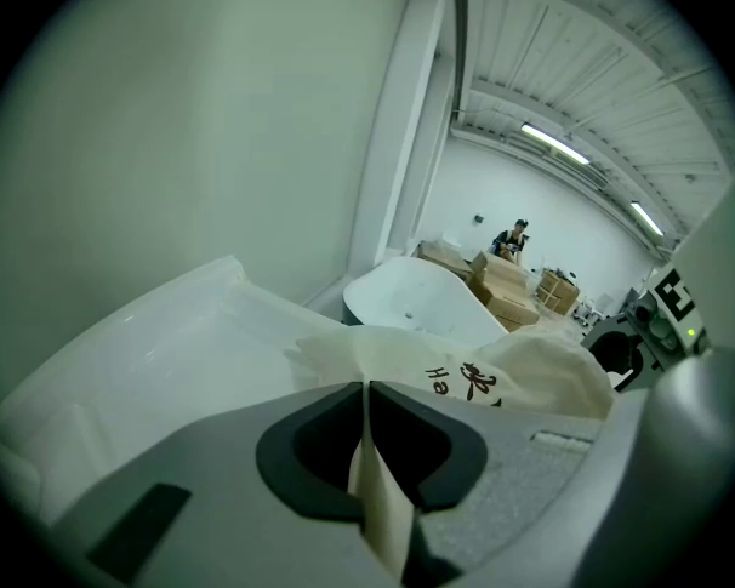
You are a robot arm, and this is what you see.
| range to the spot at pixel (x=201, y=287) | 20.4 centimetres |
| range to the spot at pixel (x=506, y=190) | 275.9 centimetres |
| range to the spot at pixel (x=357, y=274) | 113.7 centimetres |
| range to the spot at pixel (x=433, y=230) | 355.7 centimetres |
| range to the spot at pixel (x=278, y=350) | 20.1 centimetres |
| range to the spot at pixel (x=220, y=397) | 14.8 centimetres |
